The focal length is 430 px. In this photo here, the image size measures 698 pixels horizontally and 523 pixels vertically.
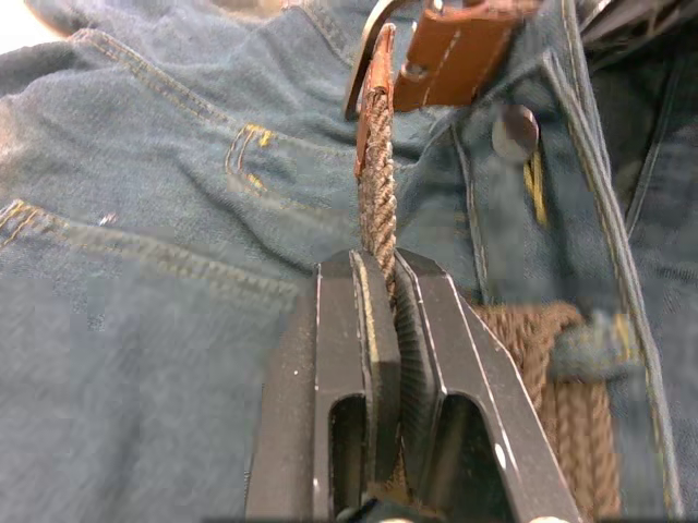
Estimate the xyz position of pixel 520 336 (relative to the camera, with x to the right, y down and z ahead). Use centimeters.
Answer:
(3.8, 1.7, 9.5)

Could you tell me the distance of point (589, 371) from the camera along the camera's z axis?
3.64 inches

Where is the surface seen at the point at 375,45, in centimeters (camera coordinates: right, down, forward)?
(0.7, -5.5, 10.9)

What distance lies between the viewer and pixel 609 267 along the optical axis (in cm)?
9.9

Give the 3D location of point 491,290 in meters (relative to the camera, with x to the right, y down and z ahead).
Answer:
(0.044, 0.009, 0.131)

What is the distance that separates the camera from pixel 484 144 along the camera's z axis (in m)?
0.134

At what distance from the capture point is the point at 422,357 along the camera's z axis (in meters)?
0.062

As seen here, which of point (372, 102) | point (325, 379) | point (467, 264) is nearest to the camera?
point (325, 379)

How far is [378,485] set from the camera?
68 millimetres

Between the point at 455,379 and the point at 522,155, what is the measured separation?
0.087m

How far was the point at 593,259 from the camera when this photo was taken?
0.103 metres

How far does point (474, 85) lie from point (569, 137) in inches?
1.31

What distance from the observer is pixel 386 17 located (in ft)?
0.371

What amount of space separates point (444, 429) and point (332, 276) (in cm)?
3.0

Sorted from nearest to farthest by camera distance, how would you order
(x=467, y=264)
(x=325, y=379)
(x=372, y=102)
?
(x=325, y=379) < (x=372, y=102) < (x=467, y=264)

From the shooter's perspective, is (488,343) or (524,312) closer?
(488,343)

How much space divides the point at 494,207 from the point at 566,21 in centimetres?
5.2

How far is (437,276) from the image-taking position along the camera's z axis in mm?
75

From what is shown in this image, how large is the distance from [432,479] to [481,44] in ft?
0.350

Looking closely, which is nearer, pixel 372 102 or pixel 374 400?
pixel 374 400

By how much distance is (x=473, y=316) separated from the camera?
68 millimetres

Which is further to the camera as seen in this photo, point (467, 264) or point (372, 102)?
point (467, 264)

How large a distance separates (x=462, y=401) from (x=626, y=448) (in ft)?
0.204
